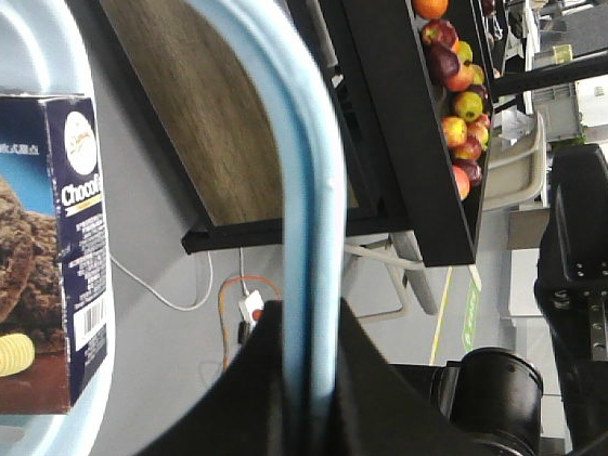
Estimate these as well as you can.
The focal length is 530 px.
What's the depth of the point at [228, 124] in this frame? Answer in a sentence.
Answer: The point at [228, 124] lies at roughly 1210 mm from the camera.
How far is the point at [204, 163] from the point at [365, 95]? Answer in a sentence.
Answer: Taking depth into account, the point at [204, 163] and the point at [365, 95] are 498 mm apart.
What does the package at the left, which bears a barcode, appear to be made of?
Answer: The package appears to be made of cardboard.
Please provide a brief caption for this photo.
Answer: Packaged snack and light blue rim, with fruit beyond
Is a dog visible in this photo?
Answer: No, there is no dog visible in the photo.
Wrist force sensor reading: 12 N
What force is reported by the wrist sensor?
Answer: 12 N
